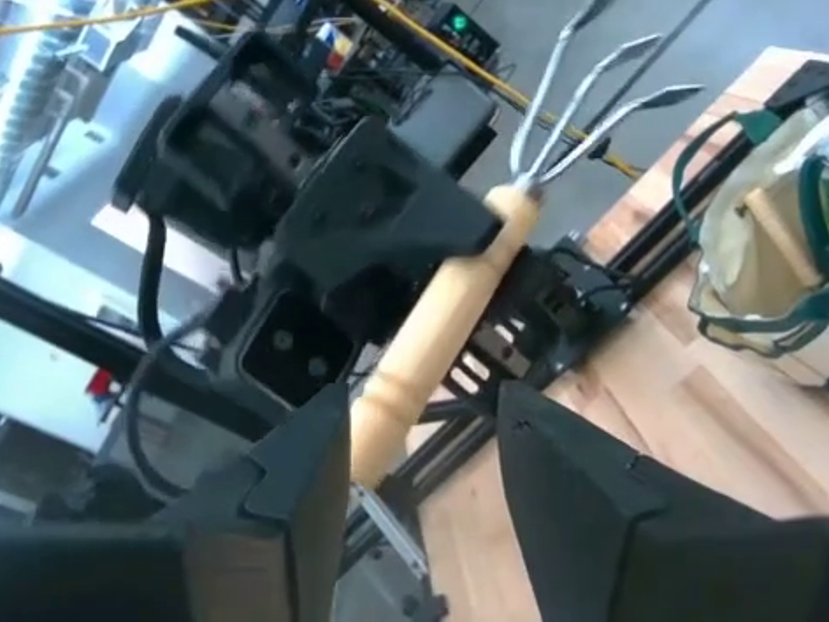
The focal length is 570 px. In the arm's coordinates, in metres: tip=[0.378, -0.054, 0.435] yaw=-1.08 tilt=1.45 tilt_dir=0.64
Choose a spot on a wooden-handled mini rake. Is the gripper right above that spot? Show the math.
Wooden-handled mini rake: at (469, 289)
Going straight down, the gripper lands: right of the picture
Gap right in the picture ≈ 0.006 m (measured in the arm's xy plane; from this camera angle, the point appears left of the landing spot)
Gap up in the picture ≈ 0.054 m
Picture right, in the arm's axes = (cos(yaw), sin(yaw)) = (cos(-1.08), sin(-1.08)) = (0.471, -0.882)
Picture up, in the arm's axes = (-sin(yaw), cos(yaw)) = (0.882, 0.471)
Move = gap right × picture right + gap up × picture up = 0.006 × (0.471, -0.882) + 0.054 × (0.882, 0.471) = (0.050, 0.020) m
Goal = tip + move = (0.378, -0.054) + (0.050, 0.020) = (0.428, -0.034) m
Distance to move = √(0.050² + 0.020²) = 0.054 m
Lined up (within 0.02 m)? 0.054 ≥ 0.02, so no
